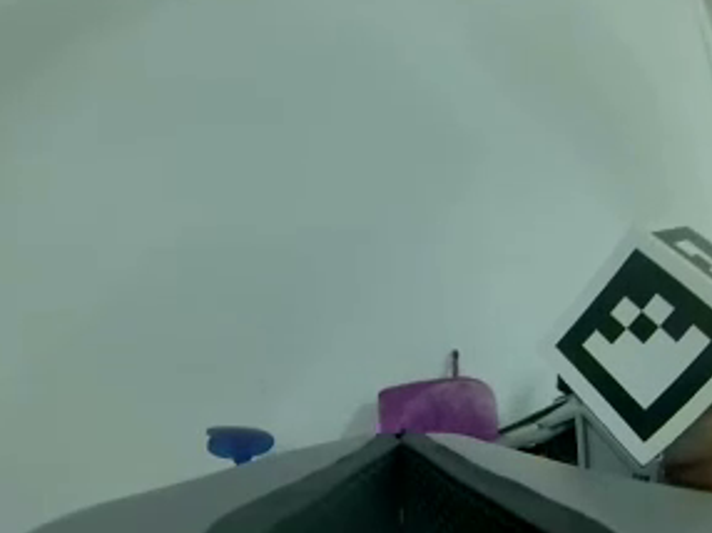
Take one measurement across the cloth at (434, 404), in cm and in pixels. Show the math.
True size ≈ 8.4 cm
Endpoints: (380, 402), (497, 408)
Size in pixels = √((497 − 380)² + (408 − 402)²) = 117 px
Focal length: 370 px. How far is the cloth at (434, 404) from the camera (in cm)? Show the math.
Depth = focal length × true size / size in pixels = 370 × 8.4 / 117 = 26.6 cm
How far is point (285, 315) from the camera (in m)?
0.256
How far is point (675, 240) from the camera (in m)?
0.129
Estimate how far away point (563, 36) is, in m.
0.400
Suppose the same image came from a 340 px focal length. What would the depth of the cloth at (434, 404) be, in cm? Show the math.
Depth = focal length × true size / size in pixels = 340 × 8.4 / 117 = 24.4 cm
